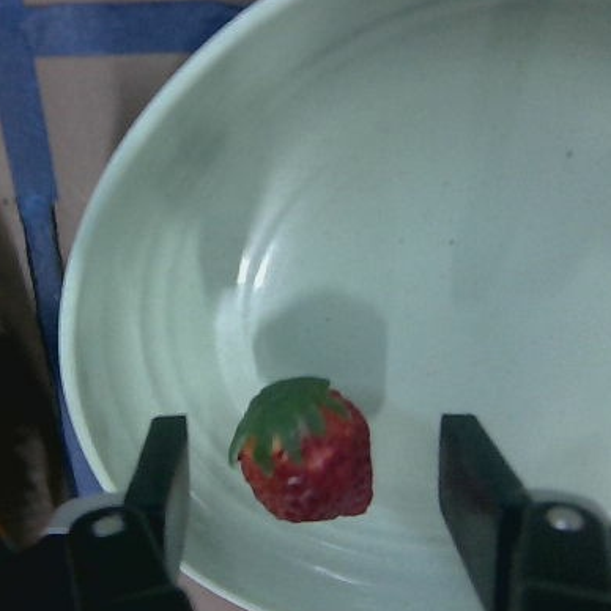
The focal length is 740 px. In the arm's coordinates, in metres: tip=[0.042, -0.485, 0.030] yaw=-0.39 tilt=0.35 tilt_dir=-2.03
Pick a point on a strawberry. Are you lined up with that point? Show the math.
Strawberry: pixel (301, 438)
Going straight down, the gripper lands at: (314, 406)
Error right in the picture ≈ -0.003 m
Error up in the picture ≈ -0.006 m
Picture right, in the arm's axes = (cos(yaw), sin(yaw)) = (cos(-0.39), sin(-0.39)) = (0.925, -0.380)
Picture up, in the arm's axes = (-sin(yaw), cos(yaw)) = (0.380, 0.925)
Move = error right * picture right + error up * picture up = -0.003 * (0.925, -0.380) + (-0.006) * (0.380, 0.925) = (-0.005, -0.004) m
Target = tip + move = (0.042, -0.485) + (-0.005, -0.004) = (0.037, -0.489) m
Length of the move = sqrt((-0.005)^2 + (-0.004)^2) = 0.006 m
Lined up (within 0.02 m)? 0.006 < 0.02, so yes
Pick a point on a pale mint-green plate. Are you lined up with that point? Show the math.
Pale mint-green plate: pixel (448, 181)
Going straight down, the gripper lands at: (314, 406)
Error right in the picture ≈ 0.027 m
Error up in the picture ≈ 0.051 m
Picture right, in the arm's axes = (cos(yaw), sin(yaw)) = (cos(-0.39), sin(-0.39)) = (0.925, -0.380)
Picture up, in the arm's axes = (-sin(yaw), cos(yaw)) = (0.380, 0.925)
Move = error right * picture right + error up * picture up = 0.027 * (0.925, -0.380) + 0.051 * (0.380, 0.925) = (0.044, 0.037) m
Target = tip + move = (0.042, -0.485) + (0.044, 0.037) = (0.086, -0.448) m
Length of the move = sqrt(0.044^2 + 0.037^2) = 0.057 m
Lined up (within 0.02 m)? 0.057 >= 0.02, so no
